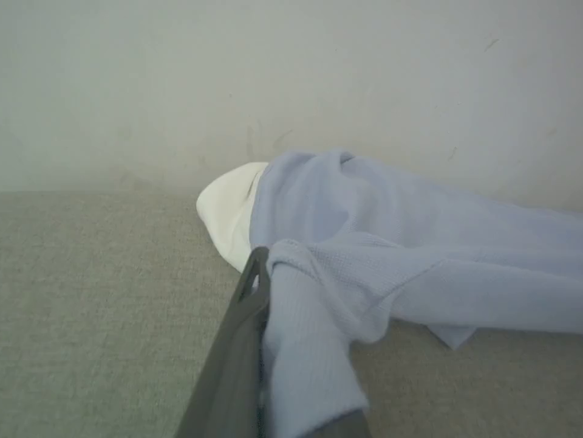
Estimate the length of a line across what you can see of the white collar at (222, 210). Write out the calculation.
Physical size ≈ 4.2 cm
Endpoints: (195, 205), (250, 216)
Size in pixels = √((250 − 195)² + (216 − 205)²) = 56 px
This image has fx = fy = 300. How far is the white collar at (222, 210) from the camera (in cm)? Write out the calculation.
Depth = focal length × physical size / size in pixels = 300 × 4.2 / 56 = 22.5 cm
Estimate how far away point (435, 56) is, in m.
0.30
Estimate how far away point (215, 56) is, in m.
0.31
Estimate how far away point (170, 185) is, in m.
0.45
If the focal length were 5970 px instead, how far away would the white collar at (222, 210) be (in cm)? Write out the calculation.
Depth = focal length × physical size / size in pixels = 5970 × 4.2 / 56 = 447.8 cm
